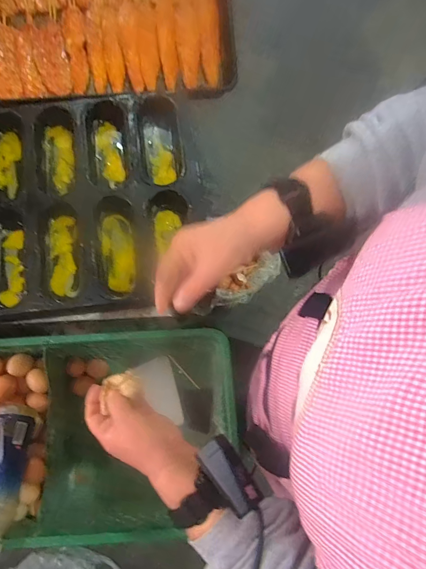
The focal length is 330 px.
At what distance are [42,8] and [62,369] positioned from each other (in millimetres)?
728

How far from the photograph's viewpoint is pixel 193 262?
34.6 centimetres

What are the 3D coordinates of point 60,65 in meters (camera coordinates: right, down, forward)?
(-0.312, -0.424, 0.703)

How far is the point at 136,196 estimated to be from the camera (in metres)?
0.597

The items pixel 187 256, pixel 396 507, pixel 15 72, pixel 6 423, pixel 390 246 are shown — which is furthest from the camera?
pixel 15 72

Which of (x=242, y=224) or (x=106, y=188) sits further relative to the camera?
(x=106, y=188)

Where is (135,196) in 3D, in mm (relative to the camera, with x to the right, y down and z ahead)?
(-142, -146, 597)

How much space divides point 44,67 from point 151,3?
0.852 feet

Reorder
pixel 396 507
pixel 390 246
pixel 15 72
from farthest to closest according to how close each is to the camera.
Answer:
1. pixel 15 72
2. pixel 390 246
3. pixel 396 507

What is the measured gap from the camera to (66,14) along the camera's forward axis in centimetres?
72.2

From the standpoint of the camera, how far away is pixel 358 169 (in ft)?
1.167

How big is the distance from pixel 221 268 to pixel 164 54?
60.8 centimetres

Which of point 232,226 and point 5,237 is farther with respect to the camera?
point 5,237

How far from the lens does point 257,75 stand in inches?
76.99

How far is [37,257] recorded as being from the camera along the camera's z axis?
1.784 feet

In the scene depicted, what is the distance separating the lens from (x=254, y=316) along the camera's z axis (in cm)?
132.1

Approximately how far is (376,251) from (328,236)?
98 millimetres

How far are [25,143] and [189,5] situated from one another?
1.455 ft

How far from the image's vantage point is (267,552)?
0.270 meters

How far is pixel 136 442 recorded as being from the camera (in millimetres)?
318

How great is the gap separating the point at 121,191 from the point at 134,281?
16.0 cm

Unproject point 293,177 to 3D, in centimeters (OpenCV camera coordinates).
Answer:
(7.5, -10.0, 36.7)
